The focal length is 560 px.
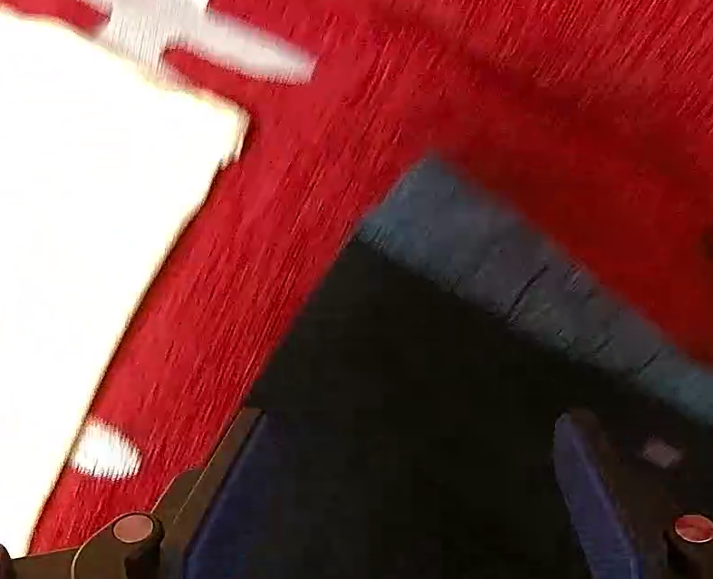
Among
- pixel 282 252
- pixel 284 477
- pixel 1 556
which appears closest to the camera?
pixel 1 556

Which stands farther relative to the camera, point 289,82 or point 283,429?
point 289,82

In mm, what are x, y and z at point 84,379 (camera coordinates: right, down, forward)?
(-101, 33, 186)

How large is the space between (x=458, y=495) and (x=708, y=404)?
120 mm

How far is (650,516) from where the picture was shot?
7.8 cm

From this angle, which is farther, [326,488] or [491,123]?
[491,123]

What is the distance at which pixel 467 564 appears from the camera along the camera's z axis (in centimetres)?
17.8

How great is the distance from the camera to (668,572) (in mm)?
67

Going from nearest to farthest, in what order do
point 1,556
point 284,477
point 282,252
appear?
point 1,556
point 284,477
point 282,252

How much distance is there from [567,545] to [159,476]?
153 millimetres

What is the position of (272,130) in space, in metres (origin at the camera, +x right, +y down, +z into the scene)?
(-0.039, -0.071, 0.241)

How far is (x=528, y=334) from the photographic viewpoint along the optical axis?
20.0 centimetres

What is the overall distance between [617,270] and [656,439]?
0.09m

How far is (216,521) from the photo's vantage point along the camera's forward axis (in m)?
0.09

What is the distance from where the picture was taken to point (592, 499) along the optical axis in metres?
0.09

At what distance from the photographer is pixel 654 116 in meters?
0.21

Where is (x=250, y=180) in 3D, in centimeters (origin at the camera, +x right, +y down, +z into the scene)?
(-4.6, -4.6, 23.1)

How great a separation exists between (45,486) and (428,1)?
23.9 cm

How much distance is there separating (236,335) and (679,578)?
0.561 feet

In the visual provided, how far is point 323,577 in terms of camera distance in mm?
169

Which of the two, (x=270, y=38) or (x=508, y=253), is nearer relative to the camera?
(x=508, y=253)

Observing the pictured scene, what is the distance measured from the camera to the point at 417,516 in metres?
0.18

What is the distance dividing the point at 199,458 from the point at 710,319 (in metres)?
0.26
